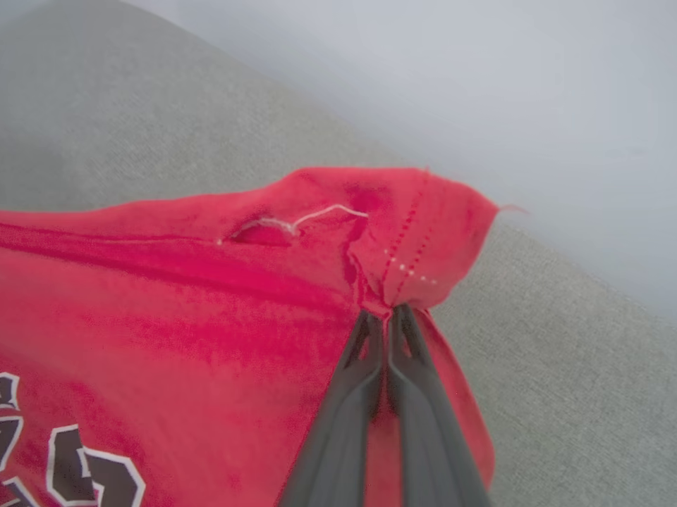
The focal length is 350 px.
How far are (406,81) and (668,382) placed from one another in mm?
364

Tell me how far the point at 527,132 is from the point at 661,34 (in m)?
0.127

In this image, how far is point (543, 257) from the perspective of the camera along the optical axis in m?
0.228

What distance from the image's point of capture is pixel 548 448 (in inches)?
6.60

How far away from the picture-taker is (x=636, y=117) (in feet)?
0.854

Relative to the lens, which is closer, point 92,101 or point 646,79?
point 646,79

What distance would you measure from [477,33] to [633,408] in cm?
31.3

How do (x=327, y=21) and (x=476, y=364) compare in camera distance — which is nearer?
(x=476, y=364)

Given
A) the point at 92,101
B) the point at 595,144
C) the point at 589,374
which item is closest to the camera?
the point at 589,374

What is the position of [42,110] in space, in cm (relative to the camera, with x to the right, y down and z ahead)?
(-32.3, -15.7, 41.7)

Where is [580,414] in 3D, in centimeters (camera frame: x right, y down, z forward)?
(13.5, 9.0, 17.3)

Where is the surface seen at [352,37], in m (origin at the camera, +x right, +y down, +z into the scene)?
(0.016, -0.237, 0.399)

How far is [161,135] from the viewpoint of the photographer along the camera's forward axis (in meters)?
0.347

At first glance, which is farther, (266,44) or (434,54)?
(266,44)

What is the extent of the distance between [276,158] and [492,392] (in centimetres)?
24.4

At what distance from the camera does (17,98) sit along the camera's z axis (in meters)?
0.454

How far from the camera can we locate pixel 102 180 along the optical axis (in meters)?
0.329

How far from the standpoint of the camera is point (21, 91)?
46.2cm

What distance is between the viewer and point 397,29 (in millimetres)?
355

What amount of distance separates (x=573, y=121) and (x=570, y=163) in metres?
0.040

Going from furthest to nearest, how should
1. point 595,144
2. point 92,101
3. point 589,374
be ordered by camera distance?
point 92,101
point 595,144
point 589,374

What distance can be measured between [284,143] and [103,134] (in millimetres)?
185

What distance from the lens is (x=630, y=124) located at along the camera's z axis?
26.8 centimetres
